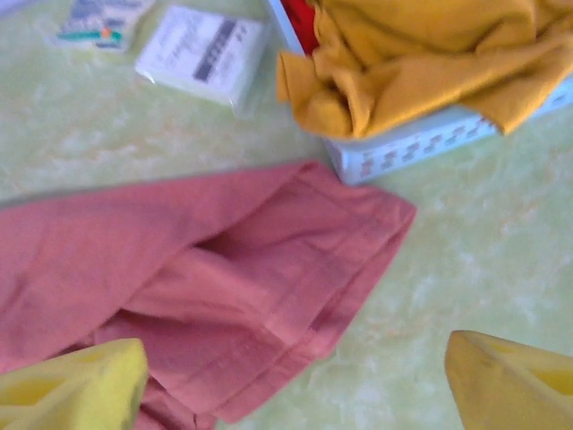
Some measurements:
Would a 20 cm advance of the TCP along its approach vector fall short of the hem located at x=250, y=376? Format: JSON
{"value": false}
To get my fingers lined up with the hem located at x=250, y=376, which way and how far do I move sideways? [centimeters] Format: JSON Count right as positive.
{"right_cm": -2.7}
